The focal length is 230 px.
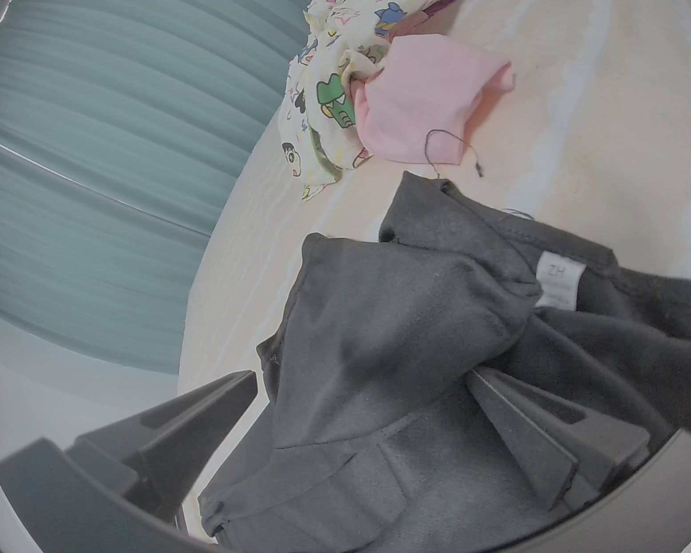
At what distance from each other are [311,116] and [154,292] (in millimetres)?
1859

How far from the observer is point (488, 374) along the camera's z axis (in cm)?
7.4

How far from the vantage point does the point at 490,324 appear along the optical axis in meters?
0.078

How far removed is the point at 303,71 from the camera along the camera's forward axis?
218mm

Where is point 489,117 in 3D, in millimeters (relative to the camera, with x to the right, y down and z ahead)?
(86, -94, 103)

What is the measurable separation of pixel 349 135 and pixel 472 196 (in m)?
0.121

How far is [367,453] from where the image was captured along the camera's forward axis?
10.3 cm

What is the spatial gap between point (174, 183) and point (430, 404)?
1.572 m

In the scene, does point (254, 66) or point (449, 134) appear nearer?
point (449, 134)

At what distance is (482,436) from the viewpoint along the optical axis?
2.74 inches

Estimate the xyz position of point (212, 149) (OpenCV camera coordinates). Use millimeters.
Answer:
(-774, -713, 1095)

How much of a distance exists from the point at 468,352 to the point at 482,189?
0.081m

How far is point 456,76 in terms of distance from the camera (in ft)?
0.297

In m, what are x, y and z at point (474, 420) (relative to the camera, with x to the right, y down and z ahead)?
(0.049, 0.057, 0.074)

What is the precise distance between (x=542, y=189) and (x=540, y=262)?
42mm

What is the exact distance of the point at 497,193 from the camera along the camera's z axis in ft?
0.312

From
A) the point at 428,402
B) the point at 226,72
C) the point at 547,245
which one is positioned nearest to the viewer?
the point at 547,245

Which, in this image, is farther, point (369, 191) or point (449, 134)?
point (369, 191)

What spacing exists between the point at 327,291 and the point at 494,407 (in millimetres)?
118

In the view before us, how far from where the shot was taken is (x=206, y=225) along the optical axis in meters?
1.322

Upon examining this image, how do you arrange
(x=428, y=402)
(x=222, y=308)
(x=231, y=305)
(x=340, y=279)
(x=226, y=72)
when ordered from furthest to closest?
1. (x=226, y=72)
2. (x=222, y=308)
3. (x=231, y=305)
4. (x=340, y=279)
5. (x=428, y=402)

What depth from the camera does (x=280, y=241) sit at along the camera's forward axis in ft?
0.919

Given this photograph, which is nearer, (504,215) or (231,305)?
(504,215)
